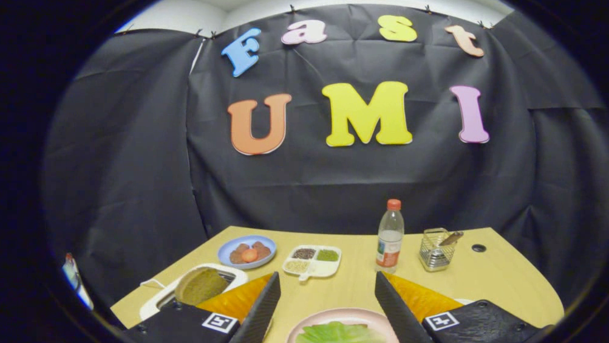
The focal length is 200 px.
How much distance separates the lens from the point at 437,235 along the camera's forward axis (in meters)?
0.42

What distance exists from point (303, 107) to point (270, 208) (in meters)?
0.54

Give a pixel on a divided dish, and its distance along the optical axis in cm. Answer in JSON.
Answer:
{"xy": [311, 259], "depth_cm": 51.6}

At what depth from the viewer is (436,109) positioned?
65.8 centimetres

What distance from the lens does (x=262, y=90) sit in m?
0.86

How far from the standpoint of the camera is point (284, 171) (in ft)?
2.82

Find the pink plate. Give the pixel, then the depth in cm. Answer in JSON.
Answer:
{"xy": [303, 327], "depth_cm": 24.2}

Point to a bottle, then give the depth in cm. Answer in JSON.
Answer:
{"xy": [390, 238], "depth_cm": 39.8}

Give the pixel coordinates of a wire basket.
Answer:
[436,250]

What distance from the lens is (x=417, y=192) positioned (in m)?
0.72

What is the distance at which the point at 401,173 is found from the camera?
0.74 m

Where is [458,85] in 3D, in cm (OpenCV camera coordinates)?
(66.8, -48.7, 59.7)

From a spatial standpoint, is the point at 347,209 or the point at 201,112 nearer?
the point at 347,209

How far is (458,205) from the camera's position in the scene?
669 millimetres

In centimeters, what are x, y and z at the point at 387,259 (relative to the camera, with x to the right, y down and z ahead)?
(19.9, 24.6, 40.2)

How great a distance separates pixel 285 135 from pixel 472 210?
37.92 inches

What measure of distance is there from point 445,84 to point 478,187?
0.57 meters

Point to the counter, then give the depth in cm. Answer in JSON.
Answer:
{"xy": [352, 283], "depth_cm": 40.2}

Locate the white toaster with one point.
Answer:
[153,304]

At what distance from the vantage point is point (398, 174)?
2.430 feet

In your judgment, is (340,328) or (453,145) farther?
(453,145)

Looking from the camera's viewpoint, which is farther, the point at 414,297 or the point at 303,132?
the point at 303,132

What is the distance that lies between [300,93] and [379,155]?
47.1cm
